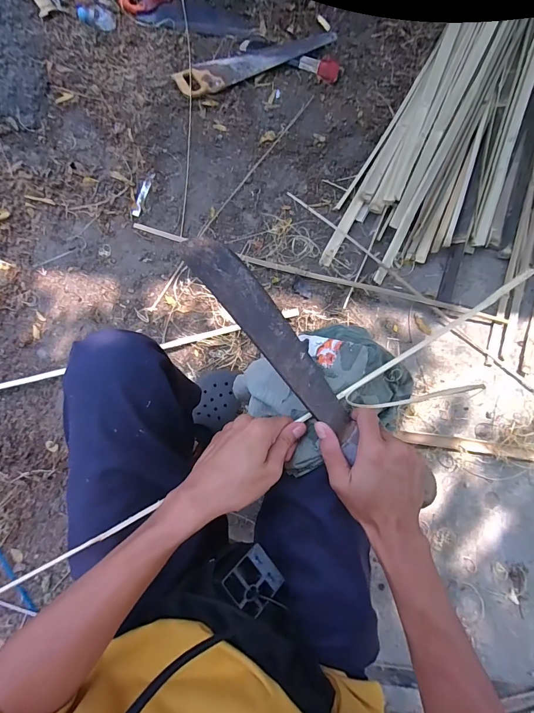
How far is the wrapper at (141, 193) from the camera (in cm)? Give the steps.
Edges: (150, 173), (134, 218)
Actual size ≈ 14.1 cm
Size in the image = sqrt((150 - 134)^2 + (218 - 173)^2) = 48 px
Focal length ≈ 360 px
Distance from the camera = focal length * actual size / size in the image = 360 * 14.1 / 48 = 105.8 cm
